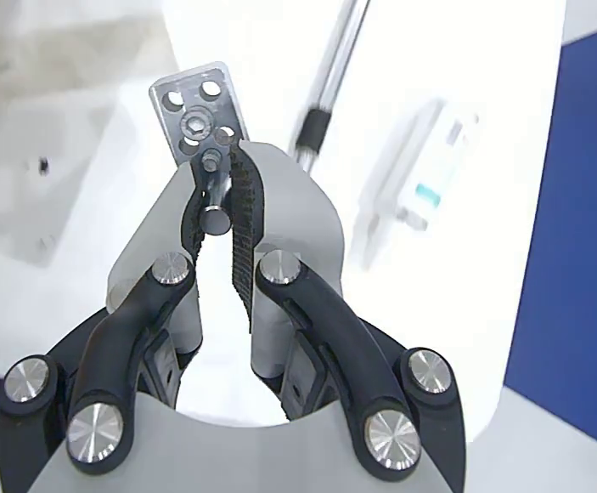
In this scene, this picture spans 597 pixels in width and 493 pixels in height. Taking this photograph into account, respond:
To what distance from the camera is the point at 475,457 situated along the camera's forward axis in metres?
1.16

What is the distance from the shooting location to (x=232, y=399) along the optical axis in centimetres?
31.8

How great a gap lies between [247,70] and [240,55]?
1.2 cm

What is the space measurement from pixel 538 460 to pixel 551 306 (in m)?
0.70

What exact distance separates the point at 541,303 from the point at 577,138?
281mm

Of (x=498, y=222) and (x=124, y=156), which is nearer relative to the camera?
(x=124, y=156)

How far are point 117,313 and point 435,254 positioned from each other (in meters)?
0.30

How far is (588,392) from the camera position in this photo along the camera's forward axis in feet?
2.21

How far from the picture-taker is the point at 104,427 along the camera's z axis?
67 millimetres

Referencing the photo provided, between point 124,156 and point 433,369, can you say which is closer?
point 433,369

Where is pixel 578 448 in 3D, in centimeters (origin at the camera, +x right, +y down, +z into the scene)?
(75.3, 54.6, 125.3)

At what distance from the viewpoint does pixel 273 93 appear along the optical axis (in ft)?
0.96

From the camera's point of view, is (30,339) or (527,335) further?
(527,335)

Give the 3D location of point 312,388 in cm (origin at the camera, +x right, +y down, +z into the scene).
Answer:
(0.1, 2.6, 8.4)

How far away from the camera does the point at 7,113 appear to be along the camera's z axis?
0.25 meters

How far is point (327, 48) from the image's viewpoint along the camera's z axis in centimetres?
29.9

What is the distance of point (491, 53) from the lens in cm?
33.3
